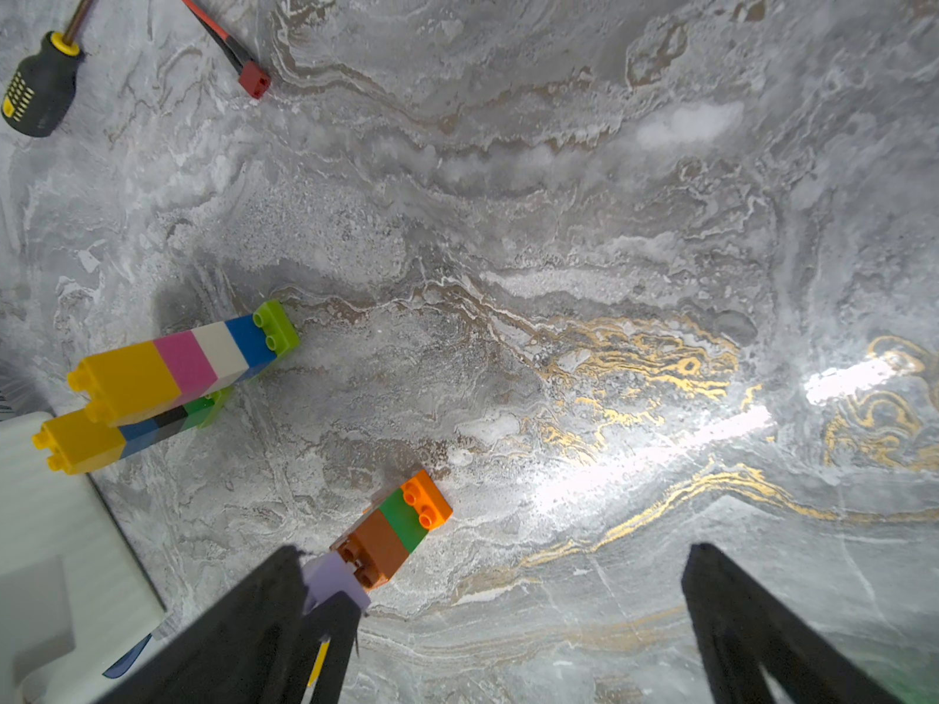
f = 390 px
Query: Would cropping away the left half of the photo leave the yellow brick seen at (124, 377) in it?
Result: no
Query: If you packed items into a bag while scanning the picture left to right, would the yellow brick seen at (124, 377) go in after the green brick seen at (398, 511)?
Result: no
